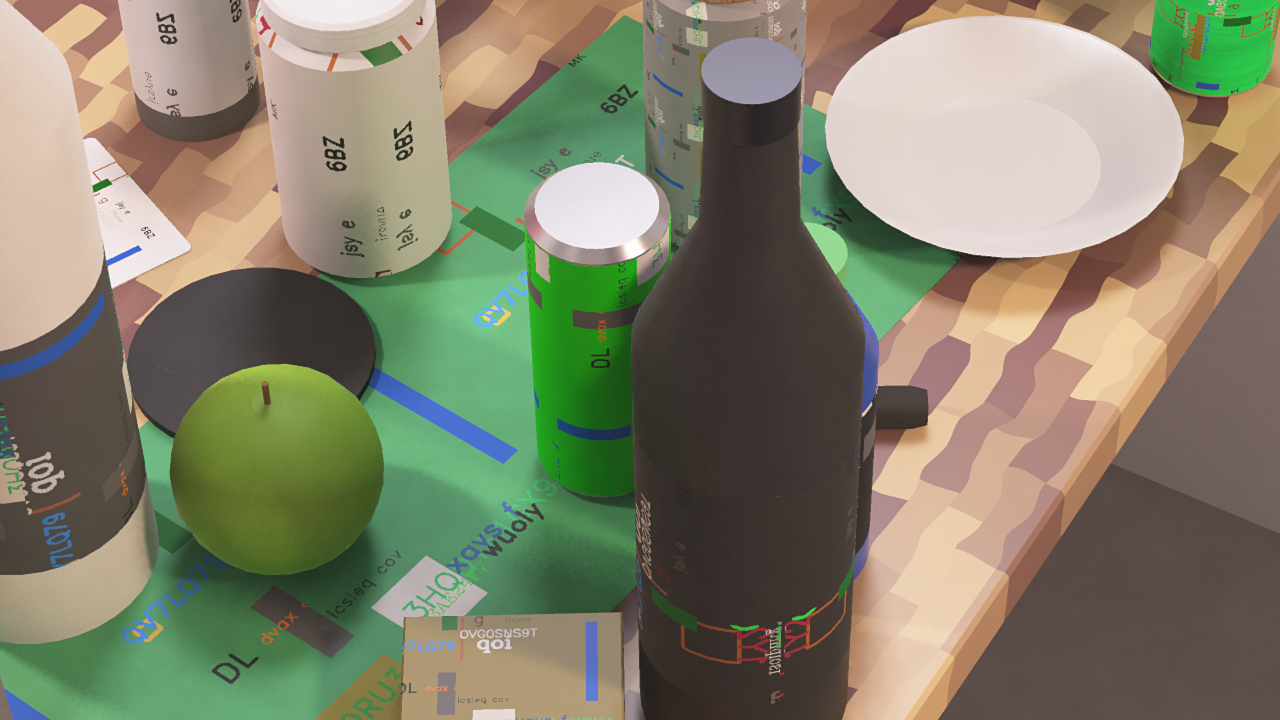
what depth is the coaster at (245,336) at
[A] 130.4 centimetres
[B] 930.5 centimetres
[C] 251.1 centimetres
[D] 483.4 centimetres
A

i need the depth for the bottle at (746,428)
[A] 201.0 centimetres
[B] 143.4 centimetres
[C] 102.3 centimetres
C

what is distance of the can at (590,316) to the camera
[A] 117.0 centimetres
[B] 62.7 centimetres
A

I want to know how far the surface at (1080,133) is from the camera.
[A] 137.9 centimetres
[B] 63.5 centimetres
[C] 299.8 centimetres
A

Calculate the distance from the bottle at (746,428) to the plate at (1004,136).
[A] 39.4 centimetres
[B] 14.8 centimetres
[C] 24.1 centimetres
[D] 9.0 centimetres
A

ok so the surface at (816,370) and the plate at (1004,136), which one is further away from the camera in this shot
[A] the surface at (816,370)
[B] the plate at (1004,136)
B

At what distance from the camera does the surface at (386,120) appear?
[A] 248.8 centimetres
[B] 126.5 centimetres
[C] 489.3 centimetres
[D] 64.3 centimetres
B

